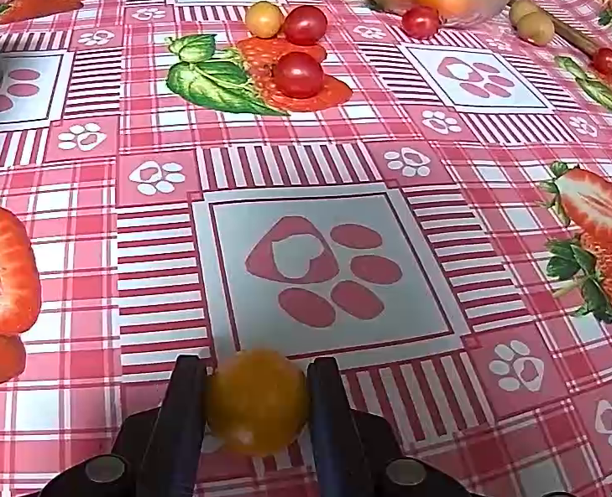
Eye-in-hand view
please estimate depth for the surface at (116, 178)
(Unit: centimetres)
17.6 centimetres, roughly.
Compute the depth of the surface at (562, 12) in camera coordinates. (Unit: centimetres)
It's about 40.6 centimetres away.
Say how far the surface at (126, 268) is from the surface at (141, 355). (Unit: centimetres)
About 3.1 centimetres apart.
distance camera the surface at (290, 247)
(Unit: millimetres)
166 millimetres.
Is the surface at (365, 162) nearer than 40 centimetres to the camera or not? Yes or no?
Yes.
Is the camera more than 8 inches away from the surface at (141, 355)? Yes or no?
No.
